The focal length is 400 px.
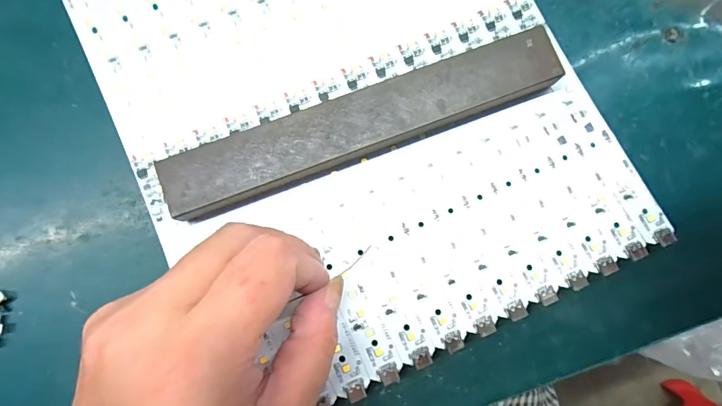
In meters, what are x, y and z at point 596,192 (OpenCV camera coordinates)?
(0.123, -0.006, 0.208)

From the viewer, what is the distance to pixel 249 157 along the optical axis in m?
0.19

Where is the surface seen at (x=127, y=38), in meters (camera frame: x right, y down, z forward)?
(-0.127, -0.090, 0.216)

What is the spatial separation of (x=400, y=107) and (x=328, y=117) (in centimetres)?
3.6

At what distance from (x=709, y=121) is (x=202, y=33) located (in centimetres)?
29.3

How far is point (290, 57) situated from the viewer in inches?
8.62

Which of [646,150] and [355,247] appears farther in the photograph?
[646,150]

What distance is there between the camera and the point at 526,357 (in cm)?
21.0

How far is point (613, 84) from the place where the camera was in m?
0.23

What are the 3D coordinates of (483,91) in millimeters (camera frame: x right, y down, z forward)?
(63, -57, 203)

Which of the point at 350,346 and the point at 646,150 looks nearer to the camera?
the point at 350,346

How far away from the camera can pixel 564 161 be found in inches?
8.33

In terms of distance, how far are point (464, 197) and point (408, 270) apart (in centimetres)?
4.8

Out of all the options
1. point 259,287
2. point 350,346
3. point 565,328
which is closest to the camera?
point 259,287

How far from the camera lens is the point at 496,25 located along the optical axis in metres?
0.23

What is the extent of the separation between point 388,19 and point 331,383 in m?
0.20

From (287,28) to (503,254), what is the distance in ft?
0.55

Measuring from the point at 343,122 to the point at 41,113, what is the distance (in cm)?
16.2

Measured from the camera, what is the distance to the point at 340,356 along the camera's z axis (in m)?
0.19

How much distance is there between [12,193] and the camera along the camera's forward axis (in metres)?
0.21

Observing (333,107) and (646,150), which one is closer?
(333,107)

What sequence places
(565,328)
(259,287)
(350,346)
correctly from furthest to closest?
1. (565,328)
2. (350,346)
3. (259,287)

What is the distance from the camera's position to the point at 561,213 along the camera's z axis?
206 mm
